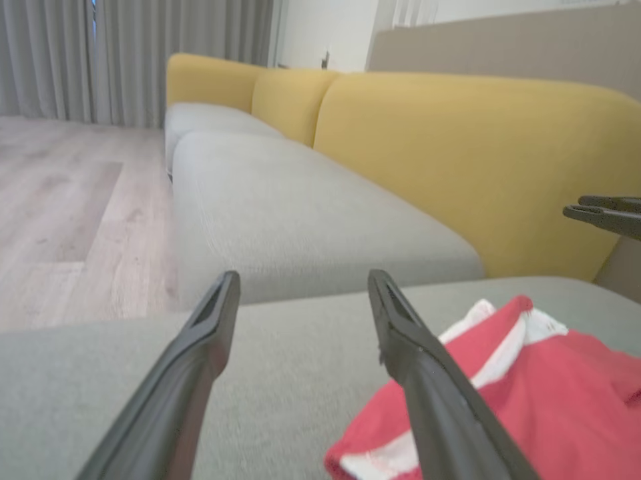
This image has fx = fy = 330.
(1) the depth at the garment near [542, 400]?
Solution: The depth is 0.227 metres.
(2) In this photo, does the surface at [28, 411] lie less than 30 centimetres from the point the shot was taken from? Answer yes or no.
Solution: yes
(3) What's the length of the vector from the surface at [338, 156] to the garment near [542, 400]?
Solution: About 1.182 metres.
